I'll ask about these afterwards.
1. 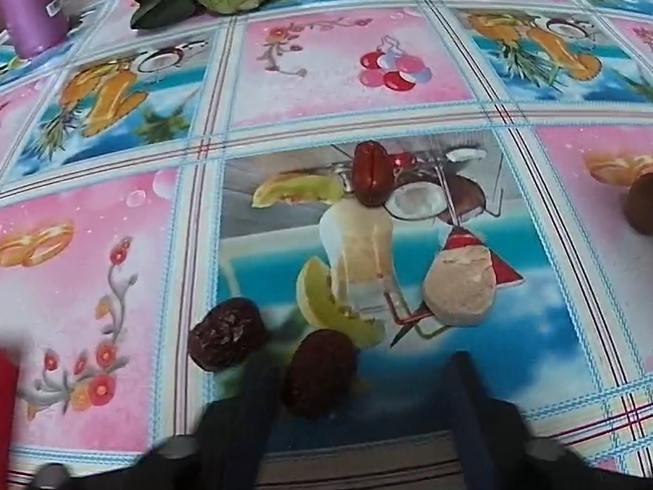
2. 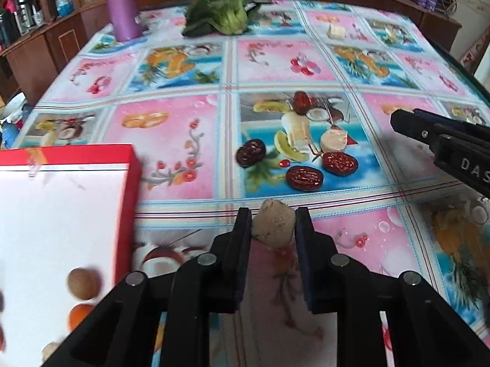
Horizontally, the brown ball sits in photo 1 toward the right.
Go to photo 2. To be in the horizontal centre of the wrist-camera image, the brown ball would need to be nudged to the right.
